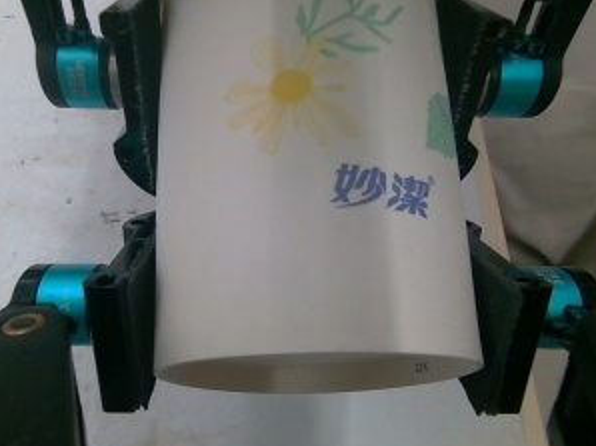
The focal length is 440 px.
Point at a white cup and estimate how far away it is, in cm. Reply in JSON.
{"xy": [315, 283], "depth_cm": 5.4}
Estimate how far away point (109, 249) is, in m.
0.186
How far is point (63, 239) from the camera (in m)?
0.187
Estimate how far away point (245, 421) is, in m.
0.165
